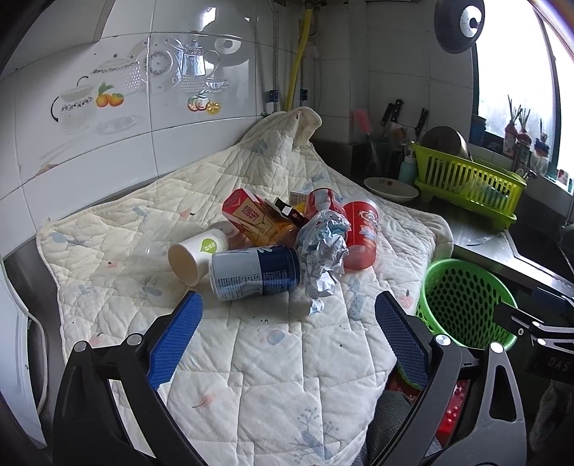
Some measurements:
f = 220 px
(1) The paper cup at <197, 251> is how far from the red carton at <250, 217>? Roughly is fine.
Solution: It's about 11 centimetres.
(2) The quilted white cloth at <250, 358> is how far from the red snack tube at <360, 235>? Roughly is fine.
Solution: It's about 23 centimetres.
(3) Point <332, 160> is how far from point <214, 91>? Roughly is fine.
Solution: It's about 54 centimetres.
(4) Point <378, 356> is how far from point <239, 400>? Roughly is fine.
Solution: It's about 16 centimetres.
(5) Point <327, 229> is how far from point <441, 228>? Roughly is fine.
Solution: It's about 36 centimetres.
